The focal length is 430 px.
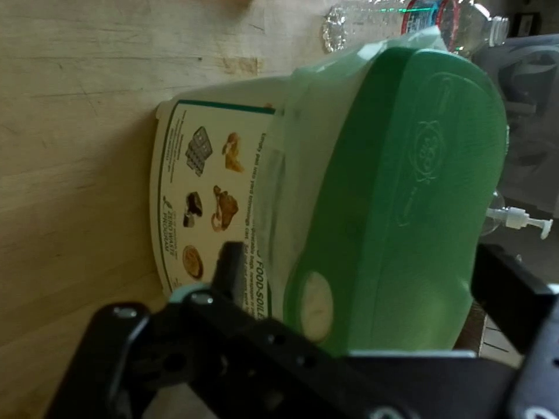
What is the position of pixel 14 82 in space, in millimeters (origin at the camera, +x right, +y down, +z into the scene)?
(-161, -77, 258)

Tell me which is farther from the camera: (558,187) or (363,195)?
(558,187)

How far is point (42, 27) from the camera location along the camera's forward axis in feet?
0.87

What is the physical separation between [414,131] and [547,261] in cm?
116.1

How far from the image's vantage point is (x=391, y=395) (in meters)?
0.07

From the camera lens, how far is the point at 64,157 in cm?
29.3

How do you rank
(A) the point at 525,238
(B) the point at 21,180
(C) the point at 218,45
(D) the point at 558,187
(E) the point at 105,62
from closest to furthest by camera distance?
1. (B) the point at 21,180
2. (E) the point at 105,62
3. (C) the point at 218,45
4. (D) the point at 558,187
5. (A) the point at 525,238

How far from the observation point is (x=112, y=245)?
33.9 cm

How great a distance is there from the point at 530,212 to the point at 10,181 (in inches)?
44.65

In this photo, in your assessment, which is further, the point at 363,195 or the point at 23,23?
the point at 23,23

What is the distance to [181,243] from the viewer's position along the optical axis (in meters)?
0.33

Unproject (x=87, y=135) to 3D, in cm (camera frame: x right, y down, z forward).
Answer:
(-13.7, -5.2, 30.3)

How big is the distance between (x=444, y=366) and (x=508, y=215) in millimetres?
608

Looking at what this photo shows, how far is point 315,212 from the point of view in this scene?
21.9cm

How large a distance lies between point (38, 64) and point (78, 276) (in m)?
0.15

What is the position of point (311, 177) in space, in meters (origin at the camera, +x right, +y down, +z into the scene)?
(0.017, -0.017, 0.224)

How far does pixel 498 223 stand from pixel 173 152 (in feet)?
1.71

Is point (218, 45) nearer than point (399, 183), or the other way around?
point (399, 183)

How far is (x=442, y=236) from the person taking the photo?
26.0 cm

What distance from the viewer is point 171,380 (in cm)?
11.6

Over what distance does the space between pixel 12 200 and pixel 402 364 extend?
10.60 inches

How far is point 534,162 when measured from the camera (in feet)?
3.34

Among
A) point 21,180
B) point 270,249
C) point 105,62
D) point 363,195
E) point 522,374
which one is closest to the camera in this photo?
point 522,374
